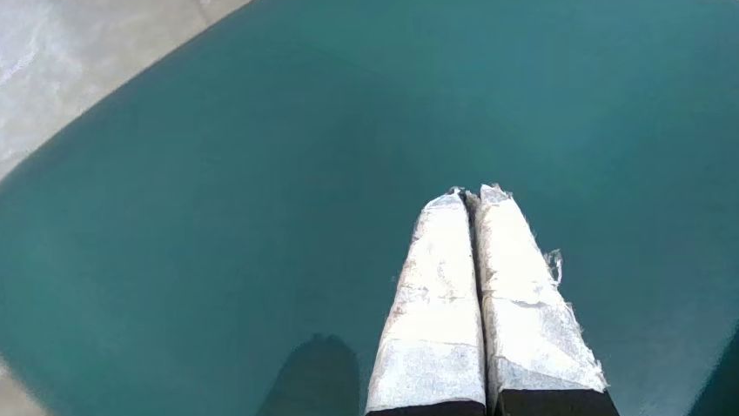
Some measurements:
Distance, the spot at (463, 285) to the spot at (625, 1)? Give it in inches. 12.1
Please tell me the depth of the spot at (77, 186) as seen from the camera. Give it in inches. 10.9
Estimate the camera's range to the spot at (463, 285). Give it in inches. 4.1
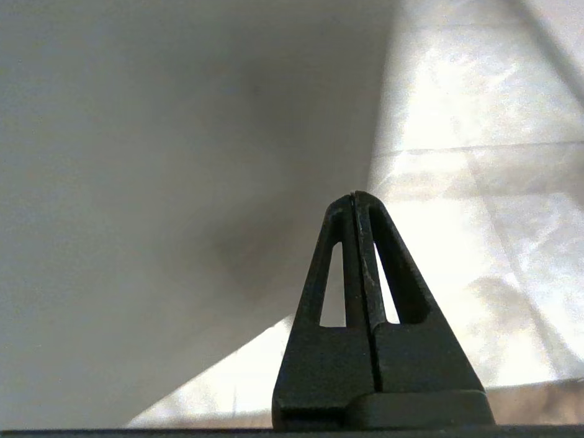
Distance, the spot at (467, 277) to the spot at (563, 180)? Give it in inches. 16.5
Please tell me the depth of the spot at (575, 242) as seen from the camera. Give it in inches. 34.9
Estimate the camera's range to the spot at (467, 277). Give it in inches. 33.6
